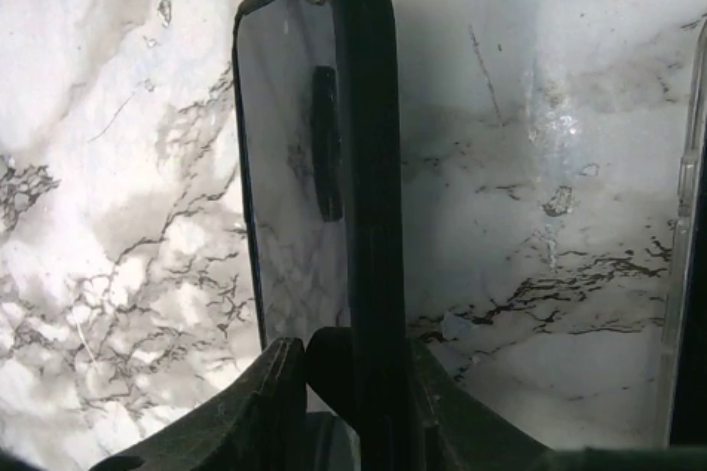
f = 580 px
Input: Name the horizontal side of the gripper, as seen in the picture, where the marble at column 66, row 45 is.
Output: left
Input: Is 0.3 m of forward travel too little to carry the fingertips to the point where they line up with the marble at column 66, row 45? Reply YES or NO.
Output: NO
